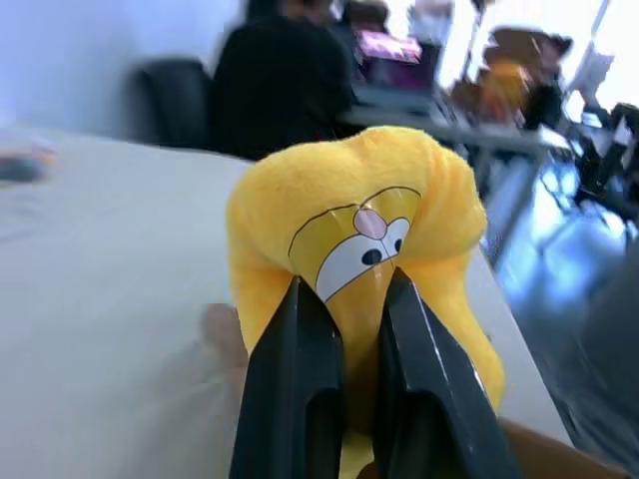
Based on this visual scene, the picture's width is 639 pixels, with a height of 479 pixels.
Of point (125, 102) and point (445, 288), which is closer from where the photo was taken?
point (445, 288)

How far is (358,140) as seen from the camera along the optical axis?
0.090 meters

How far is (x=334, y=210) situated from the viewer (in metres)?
0.073

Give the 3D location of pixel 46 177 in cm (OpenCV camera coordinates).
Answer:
(-38.3, -8.9, 54.5)

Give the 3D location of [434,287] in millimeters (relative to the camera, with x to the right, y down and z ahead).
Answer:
(30, 12, 101)

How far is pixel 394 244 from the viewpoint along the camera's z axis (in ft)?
0.254

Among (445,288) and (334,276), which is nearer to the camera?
(334,276)

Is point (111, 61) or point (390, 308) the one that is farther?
point (111, 61)

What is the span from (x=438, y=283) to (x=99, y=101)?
3.073 ft

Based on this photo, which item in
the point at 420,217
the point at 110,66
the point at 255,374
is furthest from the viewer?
the point at 110,66

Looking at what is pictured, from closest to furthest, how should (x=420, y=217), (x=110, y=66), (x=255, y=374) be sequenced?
(x=255, y=374), (x=420, y=217), (x=110, y=66)

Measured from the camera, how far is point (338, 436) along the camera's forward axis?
6.4 cm

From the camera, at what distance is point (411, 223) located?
0.087m

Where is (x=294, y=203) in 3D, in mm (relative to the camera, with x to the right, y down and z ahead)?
(-5, -7, 76)

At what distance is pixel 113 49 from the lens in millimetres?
834

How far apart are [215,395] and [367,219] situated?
24.0 centimetres

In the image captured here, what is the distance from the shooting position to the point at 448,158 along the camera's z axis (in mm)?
99

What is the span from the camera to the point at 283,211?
77 mm

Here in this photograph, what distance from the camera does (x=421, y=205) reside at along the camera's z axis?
8.7 centimetres

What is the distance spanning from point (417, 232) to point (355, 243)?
0.025 metres

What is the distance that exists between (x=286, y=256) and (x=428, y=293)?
0.135 feet

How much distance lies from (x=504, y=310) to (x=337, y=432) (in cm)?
38.2

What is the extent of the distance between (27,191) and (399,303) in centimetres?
59.0
